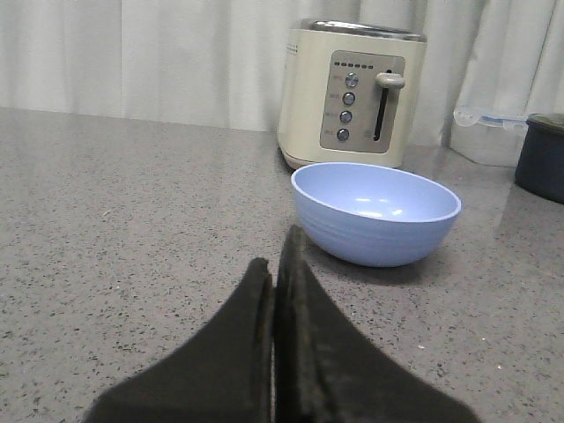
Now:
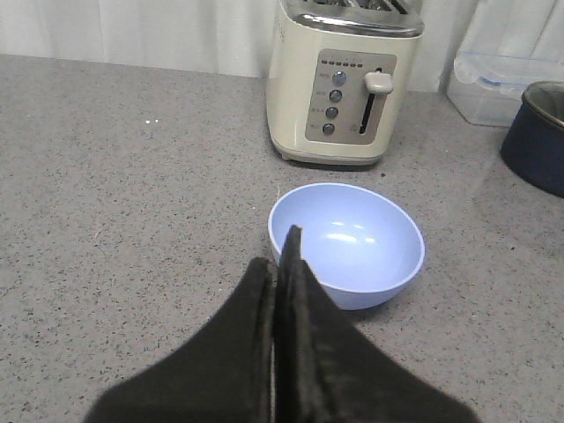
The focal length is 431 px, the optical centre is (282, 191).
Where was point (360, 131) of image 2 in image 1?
[375, 138]
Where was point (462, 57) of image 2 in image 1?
[460, 109]
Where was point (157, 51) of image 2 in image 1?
[172, 107]
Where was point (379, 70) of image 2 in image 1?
[389, 71]
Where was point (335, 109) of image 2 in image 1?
[349, 113]
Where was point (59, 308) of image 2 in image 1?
[58, 260]
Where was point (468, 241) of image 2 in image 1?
[501, 232]
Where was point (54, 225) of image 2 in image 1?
[59, 205]
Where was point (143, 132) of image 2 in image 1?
[156, 156]
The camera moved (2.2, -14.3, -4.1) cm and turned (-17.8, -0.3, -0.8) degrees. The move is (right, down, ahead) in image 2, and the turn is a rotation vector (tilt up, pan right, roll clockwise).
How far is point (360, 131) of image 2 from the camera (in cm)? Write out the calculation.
Match in image 1: (375, 138)
Lens distortion: small
Corrected for the turn = (375, 138) rotated by (17.8, 0.3, 0.8) degrees = (388, -7)
Shift in y = -7 - 131 = -138 px
Pixels from centre = -7 - 191 = -198 px
Depth = (focal length * move down - pixels from centre * move ahead) / shift = (431 * (-14.3) - (-198) * (-4.1)) / (-138) = (-6163.3 - 811.8) / (-138) = -6975.1 / (-138) = 50.5 cm
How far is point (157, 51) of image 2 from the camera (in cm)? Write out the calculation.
Match in image 1: (172, 107)
Lens distortion: small
Corrected for the turn = (172, 107) rotated by (17.8, 0.3, 0.8) degrees = (164, -48)
Shift in y = -48 - 51 = -99 px
Pixels from centre = -48 - 191 = -239 px
Depth = (focal length * move down - pixels from centre * move ahead) / shift = (431 * (-14.3) - (-239) * (-4.1)) / (-99) = (-6163.3 - 979.9) / (-99) = -7143.2 / (-99) = 72.2 cm
